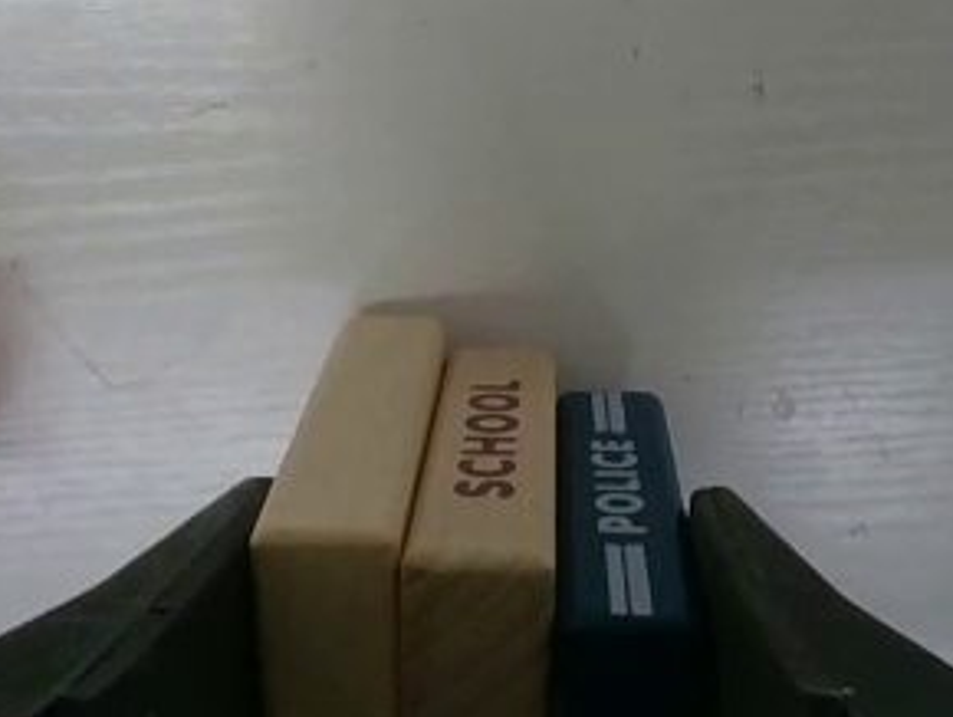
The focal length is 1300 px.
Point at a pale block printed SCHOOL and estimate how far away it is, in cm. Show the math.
Pixel: (481, 573)
Edges: (402, 576), (553, 578)
Size in the image = sqrt((553 - 402)**2 + (578 - 576)**2) = 151 px
Actual size ~ 1.4 cm
Distance = focal length * actual size / size in the image = 1300 * 1.4 / 151 = 12.1 cm
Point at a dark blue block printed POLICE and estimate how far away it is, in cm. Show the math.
Pixel: (622, 623)
Edges: (557, 628), (701, 628)
Size in the image = 701 - 557 = 144 px
Actual size ~ 1.4 cm
Distance = focal length * actual size / size in the image = 1300 * 1.4 / 144 = 12.6 cm
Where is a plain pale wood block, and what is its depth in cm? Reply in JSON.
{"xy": [336, 541], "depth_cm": 12.1}
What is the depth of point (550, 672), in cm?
12.5
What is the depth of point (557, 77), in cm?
16.8
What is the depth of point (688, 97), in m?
0.169
